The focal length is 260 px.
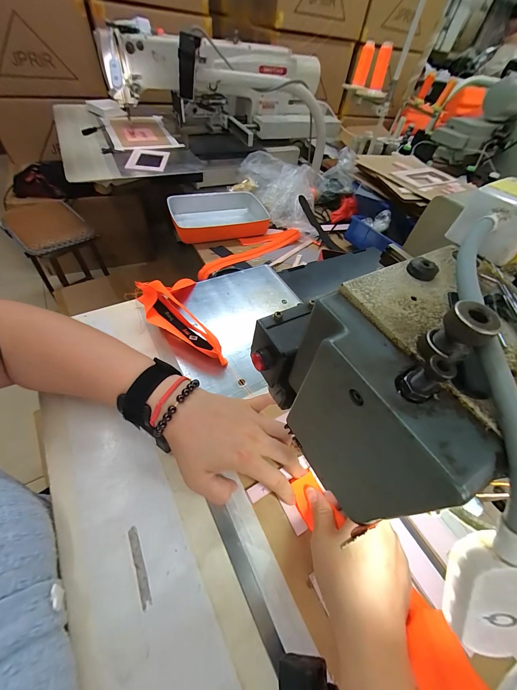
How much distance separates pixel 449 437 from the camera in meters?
0.099

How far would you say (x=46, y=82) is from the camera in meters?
1.099

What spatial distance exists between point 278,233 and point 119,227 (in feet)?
3.708

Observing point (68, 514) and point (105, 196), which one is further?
point (105, 196)

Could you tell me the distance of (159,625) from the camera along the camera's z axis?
0.715 ft

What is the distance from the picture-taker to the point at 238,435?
25.3 cm

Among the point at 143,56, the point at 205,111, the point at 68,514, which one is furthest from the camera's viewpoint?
the point at 205,111

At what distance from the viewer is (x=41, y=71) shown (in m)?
1.075

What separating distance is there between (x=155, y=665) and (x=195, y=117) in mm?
1351

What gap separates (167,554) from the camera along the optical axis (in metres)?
0.248

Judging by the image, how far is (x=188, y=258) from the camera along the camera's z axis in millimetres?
1571

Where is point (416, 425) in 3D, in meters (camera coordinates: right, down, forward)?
(0.062, 0.032, 0.102)

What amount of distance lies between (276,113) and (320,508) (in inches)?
54.37

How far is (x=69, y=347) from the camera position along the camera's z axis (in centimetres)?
25.9

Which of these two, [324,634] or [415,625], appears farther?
[324,634]

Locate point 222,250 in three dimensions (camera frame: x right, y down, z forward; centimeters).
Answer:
(-9.7, -25.5, 69.6)

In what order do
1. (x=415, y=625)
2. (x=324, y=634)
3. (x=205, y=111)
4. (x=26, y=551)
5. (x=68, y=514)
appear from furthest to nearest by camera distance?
(x=205, y=111) > (x=68, y=514) > (x=324, y=634) > (x=26, y=551) > (x=415, y=625)

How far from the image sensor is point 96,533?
25.0cm

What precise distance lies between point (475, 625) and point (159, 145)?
4.021 ft

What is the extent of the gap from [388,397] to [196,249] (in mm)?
676

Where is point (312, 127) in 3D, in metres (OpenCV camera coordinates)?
(0.214, -0.853, 1.018)

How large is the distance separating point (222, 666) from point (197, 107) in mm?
1332

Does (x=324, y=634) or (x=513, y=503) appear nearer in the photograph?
(x=513, y=503)
